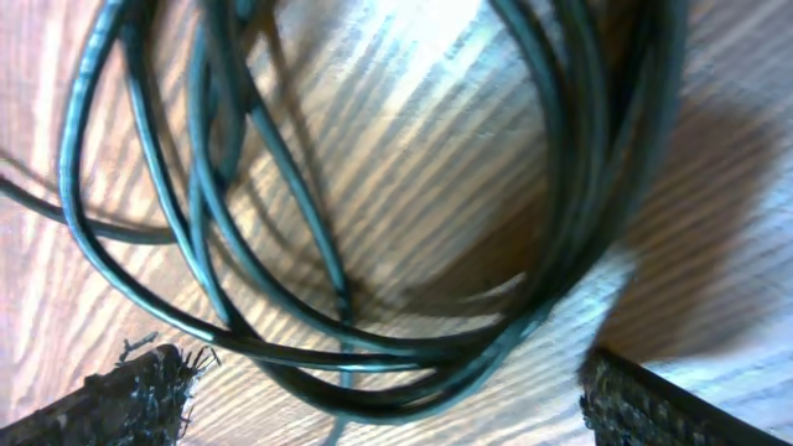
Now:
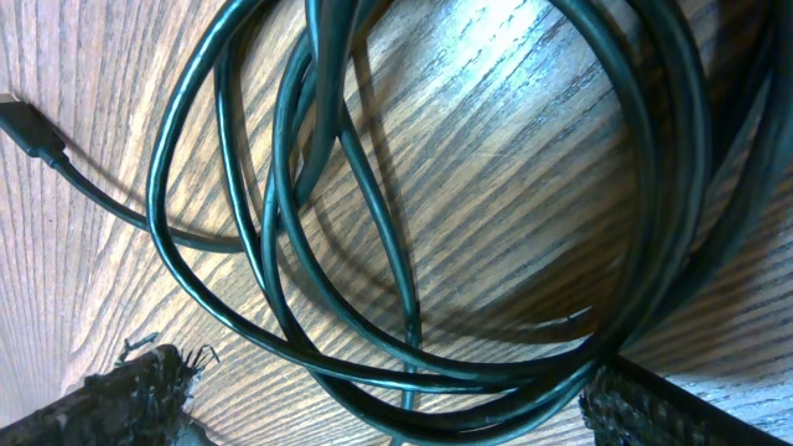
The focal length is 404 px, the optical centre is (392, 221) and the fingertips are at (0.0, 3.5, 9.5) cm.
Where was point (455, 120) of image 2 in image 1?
[352, 85]
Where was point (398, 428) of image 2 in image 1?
[342, 407]
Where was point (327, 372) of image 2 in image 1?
[269, 359]
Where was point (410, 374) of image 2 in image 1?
[349, 355]
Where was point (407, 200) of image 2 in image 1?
[319, 170]
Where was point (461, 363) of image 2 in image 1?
[396, 340]
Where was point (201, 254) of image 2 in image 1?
[129, 247]
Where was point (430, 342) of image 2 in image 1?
[364, 318]
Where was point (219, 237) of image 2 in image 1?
[145, 226]
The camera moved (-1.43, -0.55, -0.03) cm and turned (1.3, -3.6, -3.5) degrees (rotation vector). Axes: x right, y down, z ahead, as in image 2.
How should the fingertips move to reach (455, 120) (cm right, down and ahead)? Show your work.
In image 1: (352, 85)
Lens distortion: small
Corrected for the turn = (352, 85) rotated by (-1.3, 3.6, 3.5) degrees = (386, 94)
Disparity in x = 386 − 455 = -69 px
Pixels from centre = 386 − 392 = -6 px
Depth = (focal length × move right − pixels from centre × move ahead) / disparity = (404 × (-1.43) − (-6) × (-0.03)) / (-69) = (-577.72 − 0.18) / (-69) = -577.9 / (-69) = 8.4 cm
Right of the camera = (x − centre x) × depth / focal length = (455 − 392) × 8.4 / 404 = 1.3 cm
Down from the camera = (y − centre y) × depth / focal length = (120 − 221) × 8.4 / 404 = -2.1 cm
Offset = (right, down, depth) − fingertips = (1.3, -2.1, 8.4) − (0.0, 3.5, 9.5) = (1.3, -5.6, -1.1) cm
Would closing now pinch that exact spot? no
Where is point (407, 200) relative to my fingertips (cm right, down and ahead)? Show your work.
In image 1: (319, 170)
Lens distortion: small
Corrected for the turn = (319, 170) rotated by (-1.3, 3.6, 3.5) degrees = (348, 176)
Disparity in x = 348 − 407 = -59 px
Pixels from centre = 348 − 392 = -44 px
Depth = (focal length × move right − pixels from centre × move ahead) / disparity = (404 × (-1.43) − (-44) × (-0.03)) / (-59) = (-577.72 − 1.32) / (-59) = -579.04 / (-59) = 9.8 cm
Right of the camera = (x − centre x) × depth / focal length = (407 − 392) × 9.8 / 404 = 0.4 cm
Down from the camera = (y − centre y) × depth / focal length = (200 − 221) × 9.8 / 404 = -0.5 cm
Offset = (right, down, depth) − fingertips = (0.4, -0.5, 9.8) − (0.0, 3.5, 9.5) = (0.4, -4.0, 0.3) cm
Would closing now pinch that exact spot? no
